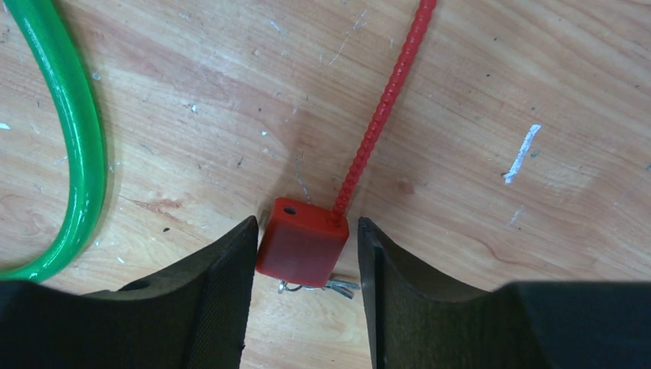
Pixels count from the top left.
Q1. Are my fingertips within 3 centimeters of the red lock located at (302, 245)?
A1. yep

